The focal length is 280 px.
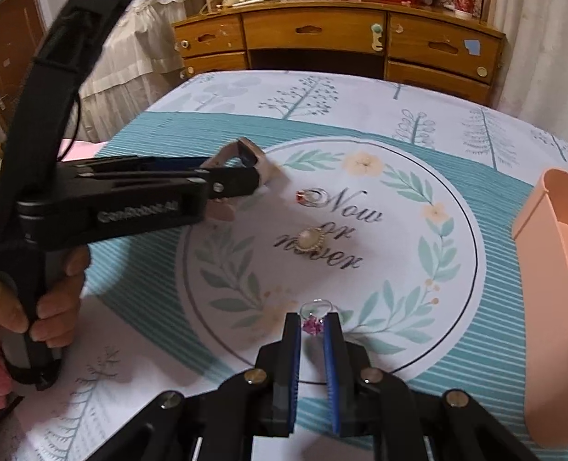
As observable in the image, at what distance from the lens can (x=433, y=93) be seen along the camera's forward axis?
292 mm

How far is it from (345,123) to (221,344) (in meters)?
0.222

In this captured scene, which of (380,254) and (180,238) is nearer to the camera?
(380,254)

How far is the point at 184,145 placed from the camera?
270mm

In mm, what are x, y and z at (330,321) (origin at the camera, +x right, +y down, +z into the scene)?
(19, 37, 110)

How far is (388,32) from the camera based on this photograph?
0.637m

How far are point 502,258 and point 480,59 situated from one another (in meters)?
0.775

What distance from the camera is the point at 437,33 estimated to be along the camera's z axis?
0.563 meters

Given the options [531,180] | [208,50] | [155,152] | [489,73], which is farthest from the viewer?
[208,50]

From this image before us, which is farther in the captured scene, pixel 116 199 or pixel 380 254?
pixel 380 254

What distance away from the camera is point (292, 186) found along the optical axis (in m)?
0.205

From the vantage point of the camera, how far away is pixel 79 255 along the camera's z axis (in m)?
0.118

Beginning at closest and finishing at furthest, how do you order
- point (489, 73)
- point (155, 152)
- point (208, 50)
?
point (155, 152) → point (489, 73) → point (208, 50)

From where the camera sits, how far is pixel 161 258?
7.13 inches

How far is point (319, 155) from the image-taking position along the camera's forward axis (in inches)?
8.87

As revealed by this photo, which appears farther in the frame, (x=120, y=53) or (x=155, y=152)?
(x=120, y=53)

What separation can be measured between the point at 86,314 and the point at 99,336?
0.082 ft

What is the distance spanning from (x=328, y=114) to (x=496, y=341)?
248mm

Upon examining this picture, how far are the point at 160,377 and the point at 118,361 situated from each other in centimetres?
3.4

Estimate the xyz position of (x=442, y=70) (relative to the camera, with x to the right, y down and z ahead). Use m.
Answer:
(0.458, -0.494, 0.647)

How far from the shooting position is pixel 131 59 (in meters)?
0.951

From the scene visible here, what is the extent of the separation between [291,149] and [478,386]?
221mm

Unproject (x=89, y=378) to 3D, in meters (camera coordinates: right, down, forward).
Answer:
(-0.128, 0.091, 0.130)
